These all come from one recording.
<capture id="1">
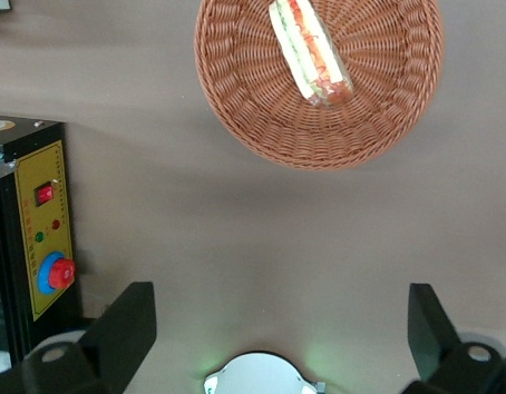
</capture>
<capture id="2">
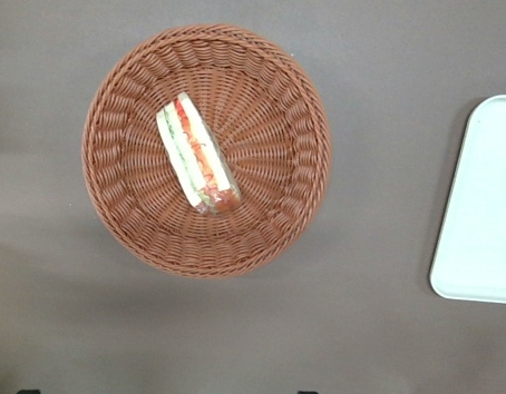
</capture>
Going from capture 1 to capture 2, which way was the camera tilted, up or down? up
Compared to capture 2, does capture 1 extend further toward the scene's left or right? left
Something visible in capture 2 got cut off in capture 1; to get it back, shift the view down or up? up
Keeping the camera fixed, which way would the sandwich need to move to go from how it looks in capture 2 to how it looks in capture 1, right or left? right
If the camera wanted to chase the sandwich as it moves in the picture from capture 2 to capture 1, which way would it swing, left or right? right
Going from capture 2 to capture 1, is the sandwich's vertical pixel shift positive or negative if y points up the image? positive
